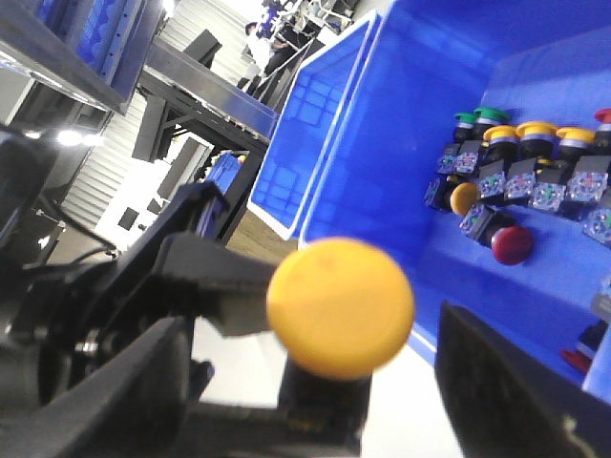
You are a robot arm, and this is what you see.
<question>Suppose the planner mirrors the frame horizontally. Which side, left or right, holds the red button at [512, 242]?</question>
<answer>Left</answer>
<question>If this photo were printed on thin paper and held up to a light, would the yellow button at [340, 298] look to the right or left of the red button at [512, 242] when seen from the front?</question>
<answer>Left</answer>
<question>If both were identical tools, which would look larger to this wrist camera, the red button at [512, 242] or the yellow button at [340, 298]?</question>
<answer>The yellow button</answer>
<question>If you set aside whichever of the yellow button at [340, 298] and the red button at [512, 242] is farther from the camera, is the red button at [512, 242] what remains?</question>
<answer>No</answer>
